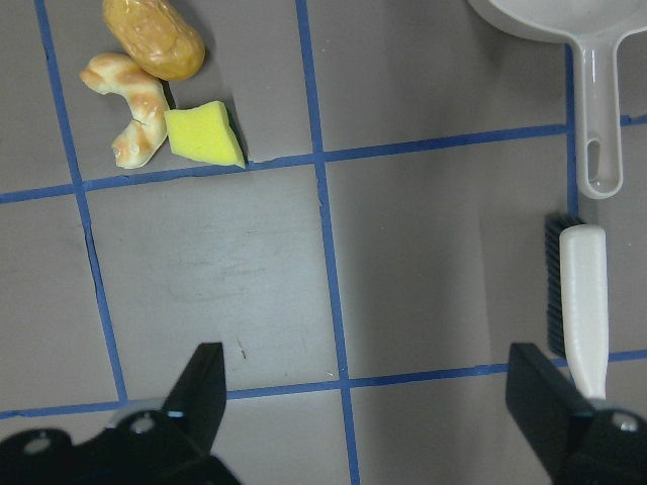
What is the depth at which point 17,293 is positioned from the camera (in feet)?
1.606

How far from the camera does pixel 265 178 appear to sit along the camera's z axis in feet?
1.515

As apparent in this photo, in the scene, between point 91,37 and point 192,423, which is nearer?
point 192,423

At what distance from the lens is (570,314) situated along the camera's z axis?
0.427m

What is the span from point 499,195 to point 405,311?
14.8 cm

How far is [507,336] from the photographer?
48.8 cm

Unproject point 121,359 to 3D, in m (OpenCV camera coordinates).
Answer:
(-0.223, 0.126, 0.501)

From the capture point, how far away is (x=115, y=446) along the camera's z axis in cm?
9.3

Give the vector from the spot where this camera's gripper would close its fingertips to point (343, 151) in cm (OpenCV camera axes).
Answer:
(-0.1, -12.5, 29.6)

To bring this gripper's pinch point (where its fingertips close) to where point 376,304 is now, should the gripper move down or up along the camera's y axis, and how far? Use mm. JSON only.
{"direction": "down", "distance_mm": 27}

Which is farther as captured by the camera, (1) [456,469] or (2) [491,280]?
(1) [456,469]

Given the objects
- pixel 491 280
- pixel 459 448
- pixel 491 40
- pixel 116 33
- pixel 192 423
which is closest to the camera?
pixel 192 423

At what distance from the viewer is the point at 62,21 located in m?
0.438

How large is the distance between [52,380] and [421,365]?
1.298 feet

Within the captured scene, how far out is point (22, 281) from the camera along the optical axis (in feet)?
1.598

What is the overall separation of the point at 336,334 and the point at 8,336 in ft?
1.140

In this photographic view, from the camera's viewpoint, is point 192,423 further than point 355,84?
No

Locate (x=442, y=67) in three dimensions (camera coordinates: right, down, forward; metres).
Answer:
(0.102, -0.161, 0.439)

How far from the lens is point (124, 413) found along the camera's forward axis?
0.512 metres

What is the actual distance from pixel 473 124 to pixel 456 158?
0.113 feet

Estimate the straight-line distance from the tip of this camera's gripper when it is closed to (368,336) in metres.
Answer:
0.338

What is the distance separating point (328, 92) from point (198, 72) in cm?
12.3

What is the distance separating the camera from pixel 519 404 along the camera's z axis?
136mm

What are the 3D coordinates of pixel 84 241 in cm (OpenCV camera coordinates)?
(-25.1, 0.1, 47.8)

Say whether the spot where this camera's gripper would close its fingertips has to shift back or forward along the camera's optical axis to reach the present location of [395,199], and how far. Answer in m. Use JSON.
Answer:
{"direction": "forward", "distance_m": 0.304}

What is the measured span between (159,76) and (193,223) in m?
0.141

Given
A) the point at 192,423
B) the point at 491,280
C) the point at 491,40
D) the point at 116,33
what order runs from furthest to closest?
the point at 491,280, the point at 491,40, the point at 116,33, the point at 192,423
